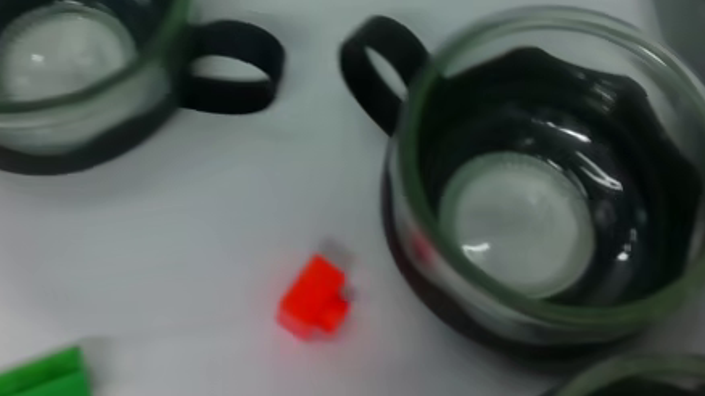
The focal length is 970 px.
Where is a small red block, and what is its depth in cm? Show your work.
Position in the image: (316, 305)
Edge pixels: (296, 333), (341, 270)
Size in pixels = √((341 - 296)² + (333 - 270)²) = 77 px
Physical size ≈ 1.8 cm
Distance from the camera = focal length · physical size / size in pixels = 970 · 1.8 / 77 = 22.7 cm
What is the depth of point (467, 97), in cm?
24.4
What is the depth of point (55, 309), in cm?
23.7
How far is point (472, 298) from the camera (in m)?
0.21
